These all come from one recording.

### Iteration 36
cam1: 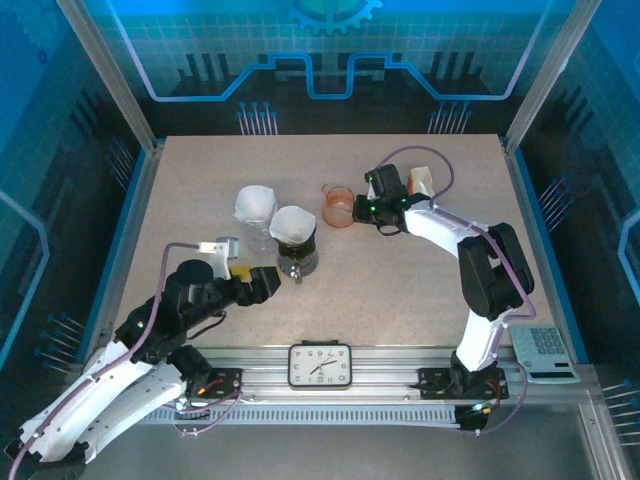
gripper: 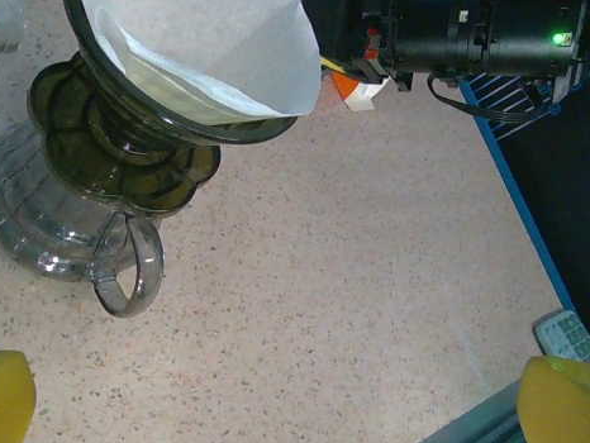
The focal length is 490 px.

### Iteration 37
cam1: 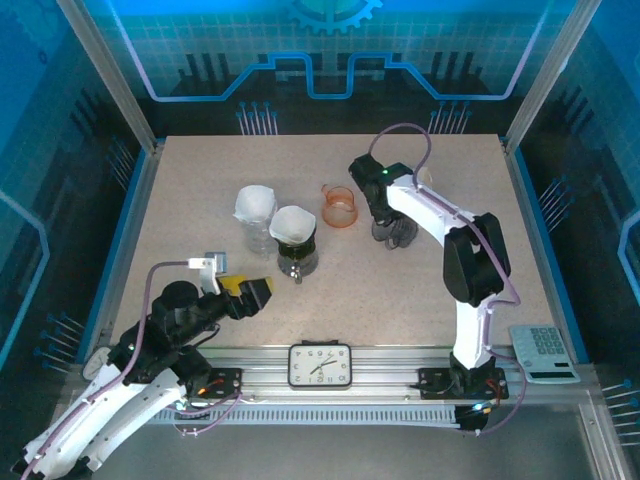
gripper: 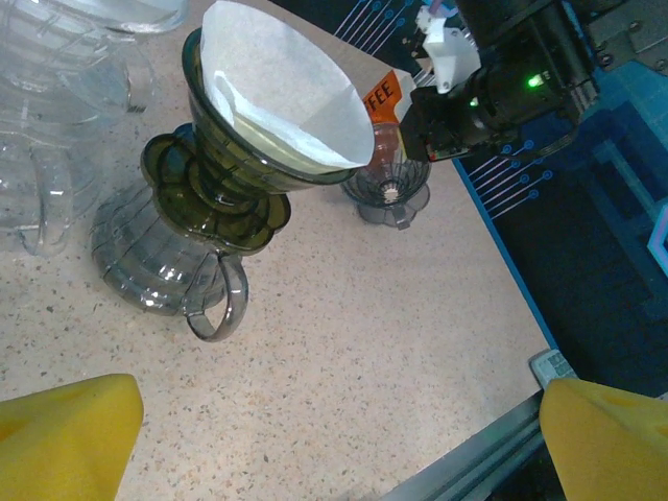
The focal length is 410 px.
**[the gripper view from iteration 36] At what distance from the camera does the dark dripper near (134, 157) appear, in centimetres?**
23.4


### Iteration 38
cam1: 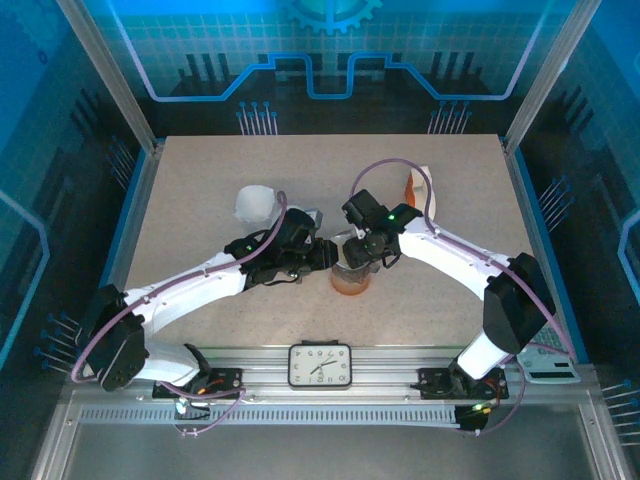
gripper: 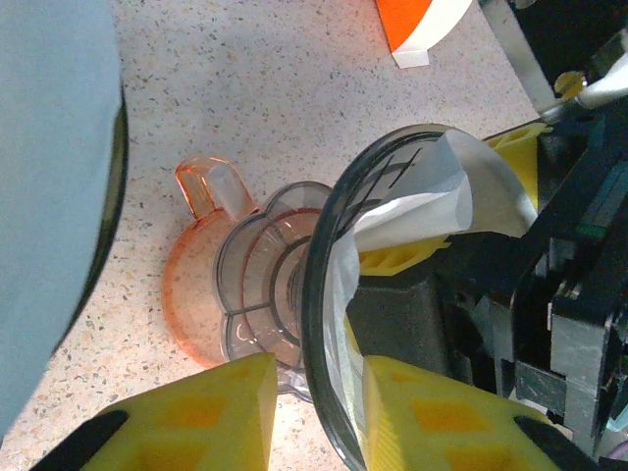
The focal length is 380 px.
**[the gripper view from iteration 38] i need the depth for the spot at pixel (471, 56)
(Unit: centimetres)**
42.6

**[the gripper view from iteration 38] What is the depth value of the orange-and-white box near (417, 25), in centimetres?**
31.8

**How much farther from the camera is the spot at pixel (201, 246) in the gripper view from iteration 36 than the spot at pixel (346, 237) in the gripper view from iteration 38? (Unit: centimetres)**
26.9

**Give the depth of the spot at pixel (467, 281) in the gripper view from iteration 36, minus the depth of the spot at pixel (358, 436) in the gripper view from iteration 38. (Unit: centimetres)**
48.6

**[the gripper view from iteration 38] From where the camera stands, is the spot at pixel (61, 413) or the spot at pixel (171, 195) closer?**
spot at pixel (61, 413)

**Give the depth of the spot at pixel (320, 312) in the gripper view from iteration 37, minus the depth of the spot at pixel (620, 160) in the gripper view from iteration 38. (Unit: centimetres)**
29.1

